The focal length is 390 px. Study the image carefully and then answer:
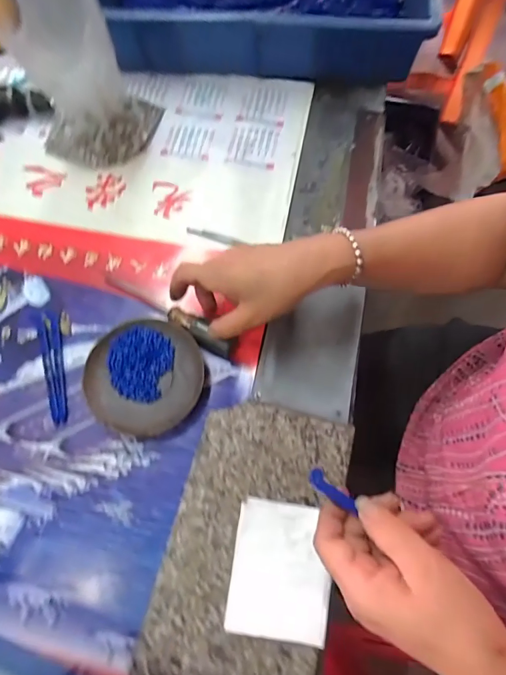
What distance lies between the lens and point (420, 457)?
0.44 meters

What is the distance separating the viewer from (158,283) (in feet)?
1.42

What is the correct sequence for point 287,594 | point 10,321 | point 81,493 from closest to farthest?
1. point 287,594
2. point 81,493
3. point 10,321

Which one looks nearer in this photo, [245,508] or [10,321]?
[245,508]

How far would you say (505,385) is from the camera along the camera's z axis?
272 mm

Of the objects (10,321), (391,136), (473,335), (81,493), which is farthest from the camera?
(391,136)

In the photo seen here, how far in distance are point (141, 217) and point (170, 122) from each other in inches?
5.91

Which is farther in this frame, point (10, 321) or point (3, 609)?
point (10, 321)

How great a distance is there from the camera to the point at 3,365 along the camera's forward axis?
0.40 meters

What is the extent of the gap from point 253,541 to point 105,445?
0.17m

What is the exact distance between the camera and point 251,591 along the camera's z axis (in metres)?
0.29

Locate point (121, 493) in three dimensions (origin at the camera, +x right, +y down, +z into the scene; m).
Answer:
(-0.121, 0.145, 0.347)

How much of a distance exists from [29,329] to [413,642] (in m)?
0.42

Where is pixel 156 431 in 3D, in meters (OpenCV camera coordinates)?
(-0.090, 0.091, 0.357)

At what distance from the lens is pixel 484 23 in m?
1.26

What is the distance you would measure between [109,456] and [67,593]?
11.6cm

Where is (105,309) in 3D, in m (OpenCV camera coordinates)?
(-0.158, -0.027, 0.422)

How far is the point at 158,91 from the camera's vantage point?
0.54 meters

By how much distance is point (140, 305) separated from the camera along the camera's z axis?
16.66 inches

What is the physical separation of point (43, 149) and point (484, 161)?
121.1 centimetres

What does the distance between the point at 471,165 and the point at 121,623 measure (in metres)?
1.39

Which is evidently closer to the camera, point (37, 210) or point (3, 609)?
point (3, 609)

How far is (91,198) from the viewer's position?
0.48 meters
